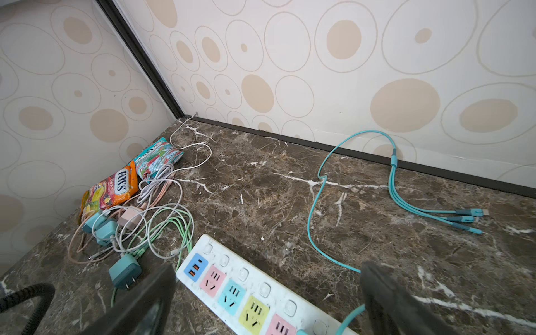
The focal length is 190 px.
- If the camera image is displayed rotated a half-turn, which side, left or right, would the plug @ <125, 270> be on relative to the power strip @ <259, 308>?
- Right
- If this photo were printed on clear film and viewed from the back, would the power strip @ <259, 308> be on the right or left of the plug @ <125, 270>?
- Left
